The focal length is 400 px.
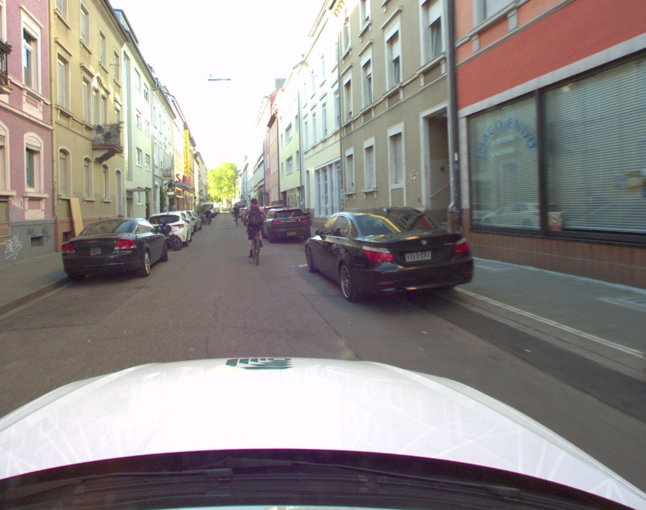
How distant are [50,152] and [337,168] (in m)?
14.0

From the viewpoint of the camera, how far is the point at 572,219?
25.8 ft

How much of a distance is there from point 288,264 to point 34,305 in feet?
19.4

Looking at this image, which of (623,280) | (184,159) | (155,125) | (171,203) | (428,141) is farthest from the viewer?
(184,159)

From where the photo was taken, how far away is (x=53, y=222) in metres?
12.4

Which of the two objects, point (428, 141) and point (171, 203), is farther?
point (171, 203)

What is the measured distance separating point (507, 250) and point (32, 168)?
44.9 ft

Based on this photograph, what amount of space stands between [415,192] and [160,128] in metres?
31.1

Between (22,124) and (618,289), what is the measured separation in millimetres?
14195

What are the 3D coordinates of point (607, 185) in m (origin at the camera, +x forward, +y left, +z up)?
(7.18, -4.41, 1.15)

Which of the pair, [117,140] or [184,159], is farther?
[184,159]

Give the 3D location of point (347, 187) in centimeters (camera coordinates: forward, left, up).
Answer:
(1953, -103, 326)

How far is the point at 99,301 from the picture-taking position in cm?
645

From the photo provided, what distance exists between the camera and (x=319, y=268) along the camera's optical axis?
9.20 meters

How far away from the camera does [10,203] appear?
31.7ft

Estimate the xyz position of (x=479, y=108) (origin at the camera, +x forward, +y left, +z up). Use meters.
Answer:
(9.60, -3.49, 3.35)

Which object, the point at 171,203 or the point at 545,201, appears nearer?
the point at 545,201

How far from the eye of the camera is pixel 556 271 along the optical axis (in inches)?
317

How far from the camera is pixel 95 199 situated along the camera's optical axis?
16.5 meters

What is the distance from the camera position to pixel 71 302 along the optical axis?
643 centimetres

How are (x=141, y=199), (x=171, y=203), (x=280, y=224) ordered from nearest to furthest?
(x=280, y=224)
(x=141, y=199)
(x=171, y=203)

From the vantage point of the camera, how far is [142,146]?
88.1ft

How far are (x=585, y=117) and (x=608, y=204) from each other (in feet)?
4.87
